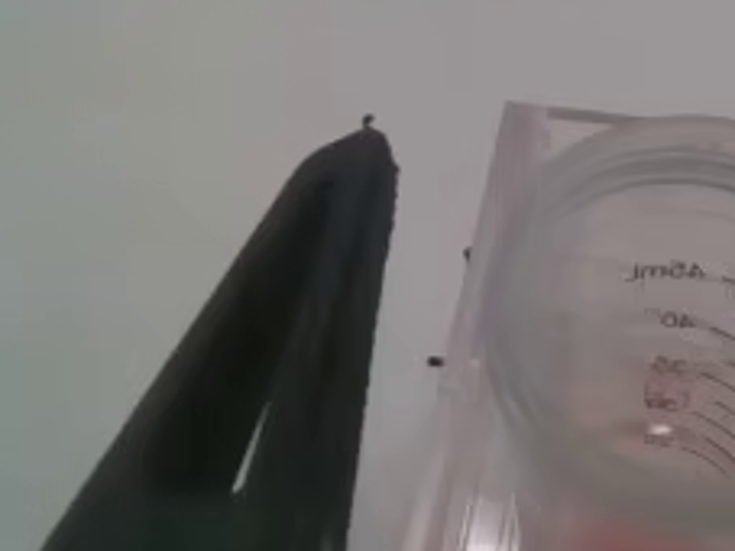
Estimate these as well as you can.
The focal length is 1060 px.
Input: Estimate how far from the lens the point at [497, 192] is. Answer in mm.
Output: 209 mm from the camera.
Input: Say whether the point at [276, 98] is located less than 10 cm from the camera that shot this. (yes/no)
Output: no
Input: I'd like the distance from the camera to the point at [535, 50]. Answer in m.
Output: Somewhere near 0.232 m.
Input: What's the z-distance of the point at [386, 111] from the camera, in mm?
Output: About 229 mm from the camera.
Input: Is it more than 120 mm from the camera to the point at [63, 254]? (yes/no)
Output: yes
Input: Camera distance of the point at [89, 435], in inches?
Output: About 7.9 in.
